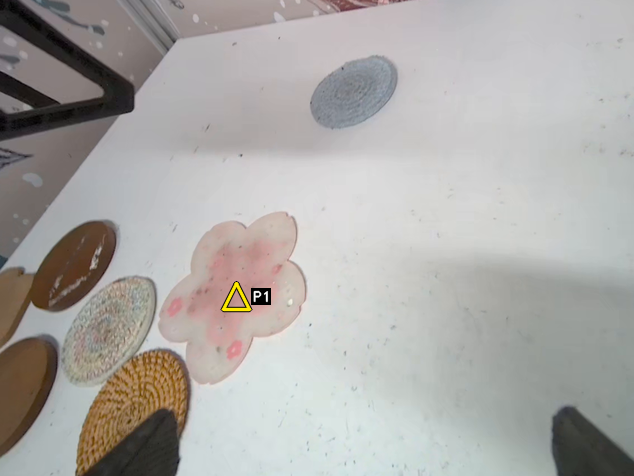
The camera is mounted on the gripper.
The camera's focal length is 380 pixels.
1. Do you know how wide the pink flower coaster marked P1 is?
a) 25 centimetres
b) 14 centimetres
b
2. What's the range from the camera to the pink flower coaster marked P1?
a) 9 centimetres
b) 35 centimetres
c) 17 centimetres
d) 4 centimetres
b
